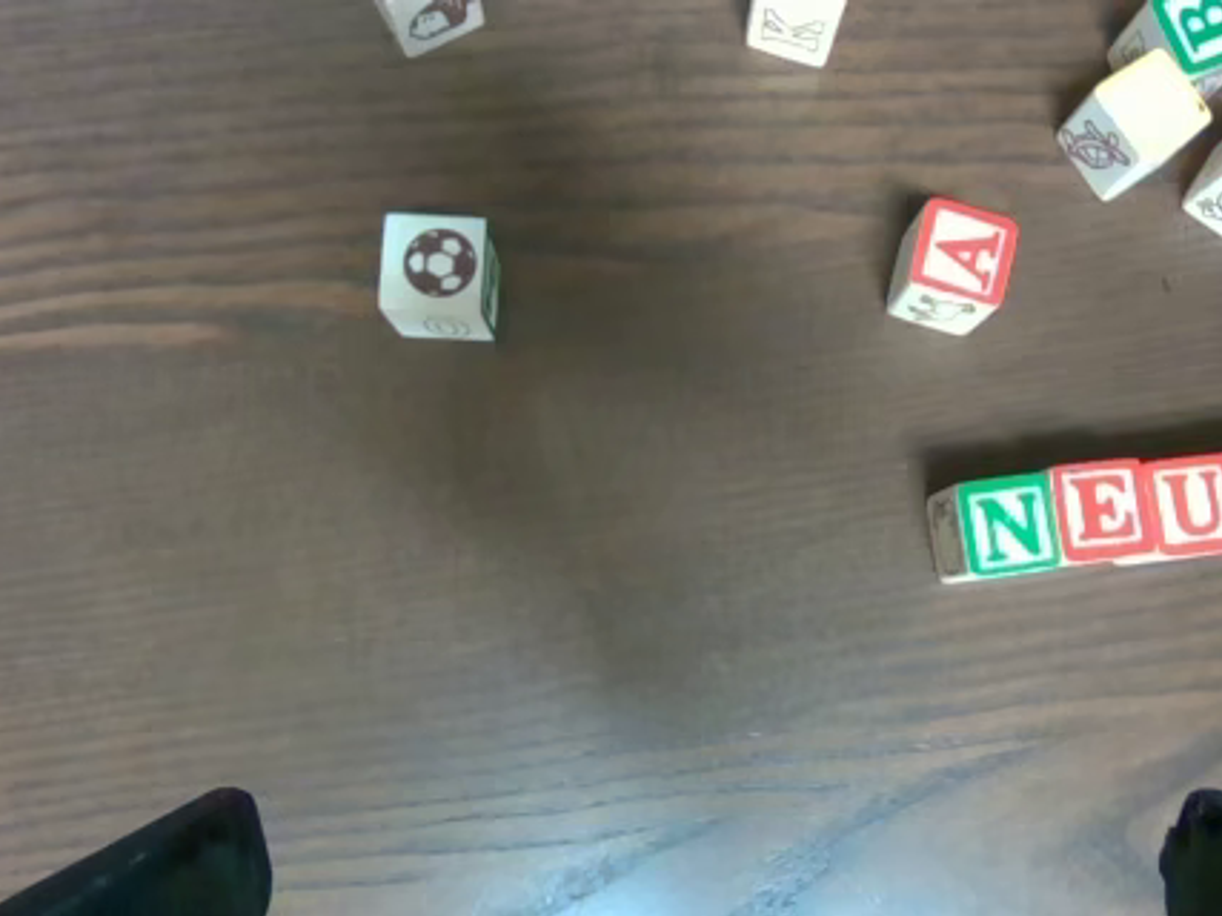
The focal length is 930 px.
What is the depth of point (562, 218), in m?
0.315
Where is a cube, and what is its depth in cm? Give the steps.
Pixel: (1143, 113)
Edge pixels: (1101, 82), (1161, 162)
Apparent span = √((1161 - 1101)² + (162 - 82)²) = 100 px
True span ≈ 3.2 cm
Distance = focal length · true span / apparent span = 930 · 3.2 / 100 = 29.8 cm
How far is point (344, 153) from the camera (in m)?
0.312
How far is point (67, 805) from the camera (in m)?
0.281
